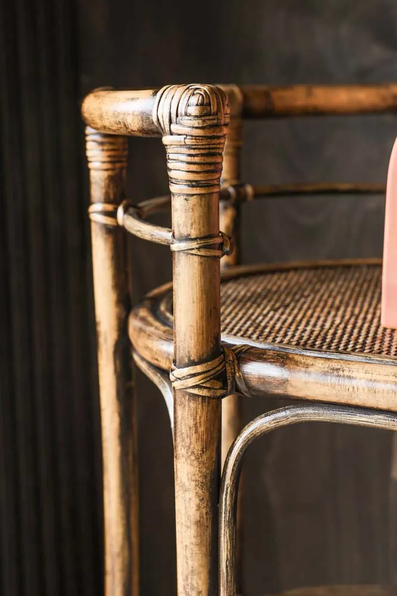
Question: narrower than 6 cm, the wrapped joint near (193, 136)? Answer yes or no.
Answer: Yes

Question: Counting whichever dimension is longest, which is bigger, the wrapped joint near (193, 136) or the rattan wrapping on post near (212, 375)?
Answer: The wrapped joint

